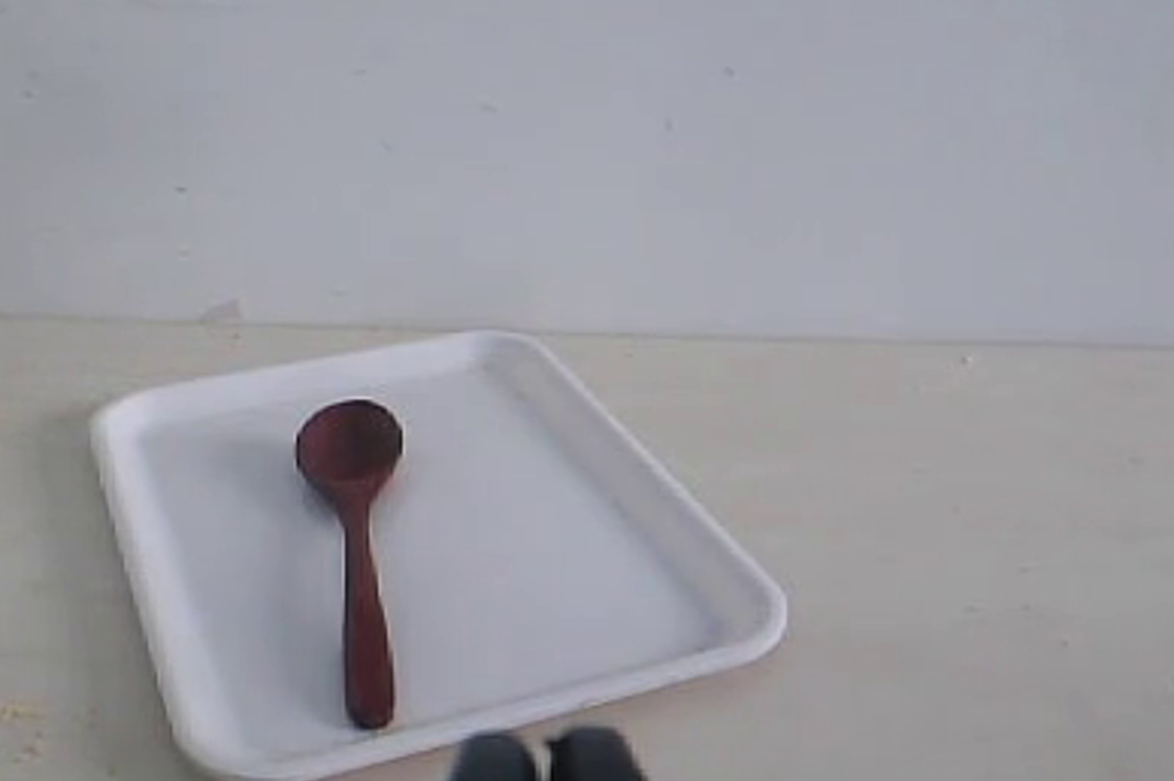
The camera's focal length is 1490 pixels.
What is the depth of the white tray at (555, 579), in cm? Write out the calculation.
True size ≈ 19.6 cm
Edges: (139, 609), (666, 472)
Size in pixels = √((666 − 139)² + (609 − 472)²) = 545 px
Depth = focal length × true size / size in pixels = 1490 × 19.6 / 545 = 53.6 cm
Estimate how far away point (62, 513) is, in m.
0.559
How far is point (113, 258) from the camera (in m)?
0.701
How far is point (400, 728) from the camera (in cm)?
44.7
